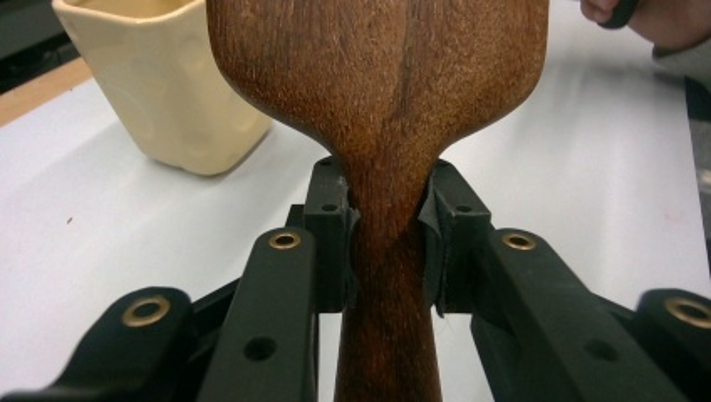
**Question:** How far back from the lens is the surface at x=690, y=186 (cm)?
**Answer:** 24.5cm.

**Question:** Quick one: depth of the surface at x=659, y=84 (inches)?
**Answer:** The depth is 12.8in.

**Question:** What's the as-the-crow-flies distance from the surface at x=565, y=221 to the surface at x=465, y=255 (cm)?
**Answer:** It's about 18.5cm.

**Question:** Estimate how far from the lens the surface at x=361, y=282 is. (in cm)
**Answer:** Maybe 8.6cm.

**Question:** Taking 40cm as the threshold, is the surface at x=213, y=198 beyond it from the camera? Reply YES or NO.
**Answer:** NO

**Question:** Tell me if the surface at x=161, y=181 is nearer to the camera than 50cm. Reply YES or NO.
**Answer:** YES

